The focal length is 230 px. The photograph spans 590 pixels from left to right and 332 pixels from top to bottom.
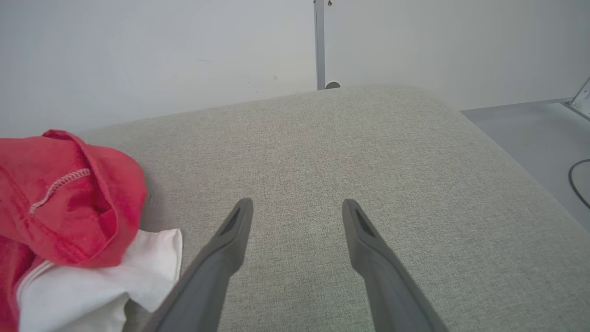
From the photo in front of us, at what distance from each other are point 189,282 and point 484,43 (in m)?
0.847

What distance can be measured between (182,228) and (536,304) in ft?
0.883

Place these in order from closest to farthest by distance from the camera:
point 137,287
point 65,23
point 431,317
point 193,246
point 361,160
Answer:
1. point 431,317
2. point 137,287
3. point 193,246
4. point 361,160
5. point 65,23

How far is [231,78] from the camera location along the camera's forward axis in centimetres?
52.5

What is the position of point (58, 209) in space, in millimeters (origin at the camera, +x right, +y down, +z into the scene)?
(-170, 32, 157)

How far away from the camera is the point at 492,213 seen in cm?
19.5

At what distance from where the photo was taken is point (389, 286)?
0.216ft

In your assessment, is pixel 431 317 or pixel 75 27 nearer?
pixel 431 317

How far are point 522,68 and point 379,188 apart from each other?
83.4cm

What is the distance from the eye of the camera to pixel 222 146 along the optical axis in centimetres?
27.3

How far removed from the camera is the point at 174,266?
0.566 ft

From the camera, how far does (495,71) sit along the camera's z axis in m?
0.656

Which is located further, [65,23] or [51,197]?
[65,23]

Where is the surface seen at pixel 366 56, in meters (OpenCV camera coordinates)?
(0.181, -0.272, 0.566)

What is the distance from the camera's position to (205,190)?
225 mm

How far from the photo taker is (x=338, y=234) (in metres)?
0.186

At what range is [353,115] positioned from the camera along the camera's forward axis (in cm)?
31.1

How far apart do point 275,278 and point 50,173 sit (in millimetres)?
197

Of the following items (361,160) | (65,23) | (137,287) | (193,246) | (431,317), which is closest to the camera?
(431,317)

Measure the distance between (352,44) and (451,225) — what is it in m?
0.489

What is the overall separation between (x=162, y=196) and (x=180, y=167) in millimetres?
39

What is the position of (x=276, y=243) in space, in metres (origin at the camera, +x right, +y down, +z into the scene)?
(-0.014, 0.063, 0.183)

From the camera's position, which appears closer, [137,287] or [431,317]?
[431,317]
